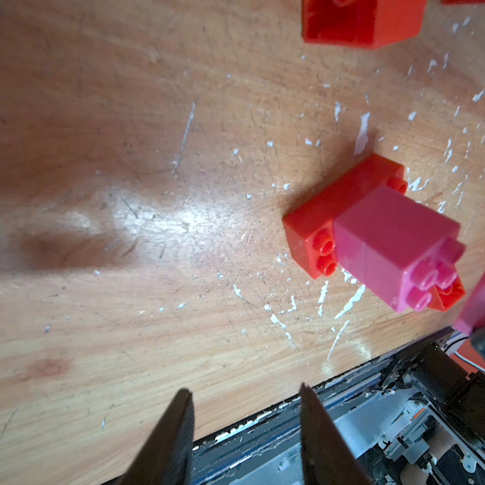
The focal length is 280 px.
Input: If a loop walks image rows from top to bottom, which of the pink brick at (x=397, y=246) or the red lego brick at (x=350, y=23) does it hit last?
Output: the pink brick
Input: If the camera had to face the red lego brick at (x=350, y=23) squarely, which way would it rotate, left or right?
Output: right
